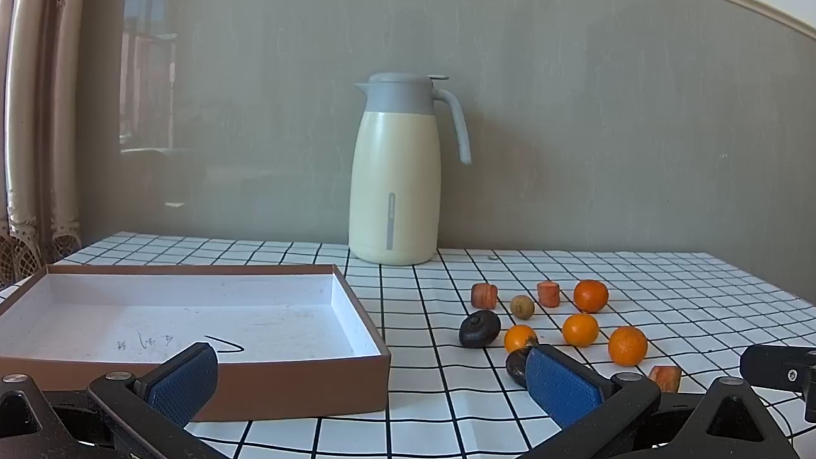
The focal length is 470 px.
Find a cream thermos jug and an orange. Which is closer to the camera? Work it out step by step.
Cream thermos jug: at (396, 158), depth ≈ 64.5 cm
Orange: at (626, 345), depth ≈ 37.7 cm
Compare the depths: 37.7 < 64.5
Answer: orange
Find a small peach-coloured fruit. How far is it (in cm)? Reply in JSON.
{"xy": [522, 306], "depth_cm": 49.3}
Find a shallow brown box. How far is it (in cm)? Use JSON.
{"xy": [295, 371], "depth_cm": 30.1}
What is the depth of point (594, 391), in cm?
9.5
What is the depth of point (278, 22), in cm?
73.3
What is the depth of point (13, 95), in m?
0.599
